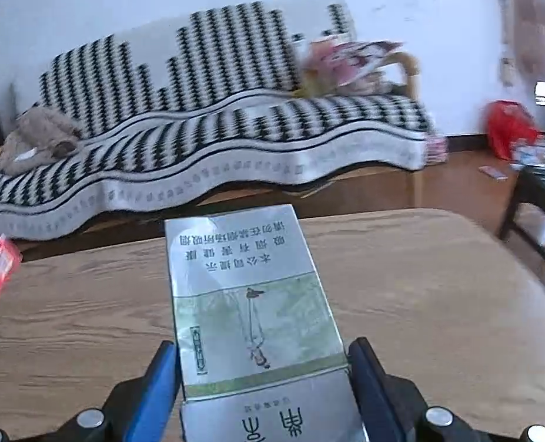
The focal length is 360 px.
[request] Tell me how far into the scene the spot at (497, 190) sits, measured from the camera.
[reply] Its depth is about 155 cm.
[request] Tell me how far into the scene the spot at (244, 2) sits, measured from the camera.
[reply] Its depth is about 149 cm.
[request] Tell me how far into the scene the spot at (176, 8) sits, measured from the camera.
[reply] Its depth is about 145 cm.
